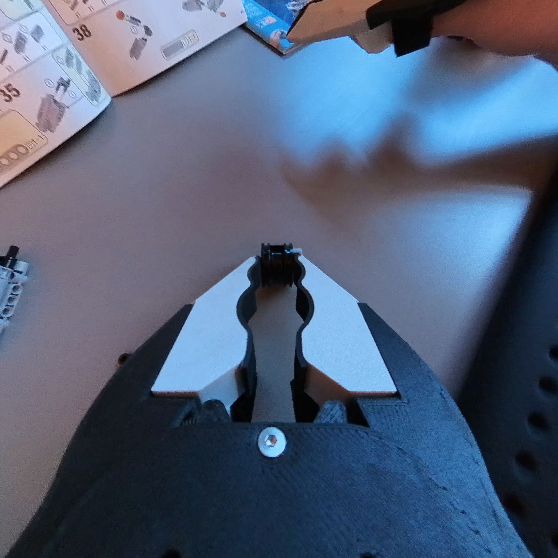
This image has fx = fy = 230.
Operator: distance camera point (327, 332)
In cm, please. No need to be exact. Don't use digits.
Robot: Eight centimetres
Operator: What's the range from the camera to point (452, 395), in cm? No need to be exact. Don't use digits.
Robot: Fifteen centimetres
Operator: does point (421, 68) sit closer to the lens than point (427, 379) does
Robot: No
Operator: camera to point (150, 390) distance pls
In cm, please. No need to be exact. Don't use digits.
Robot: Six centimetres
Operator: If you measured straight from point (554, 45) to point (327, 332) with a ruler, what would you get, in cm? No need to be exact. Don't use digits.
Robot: Twenty-six centimetres
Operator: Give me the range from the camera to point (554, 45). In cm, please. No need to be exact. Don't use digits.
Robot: Sixteen centimetres
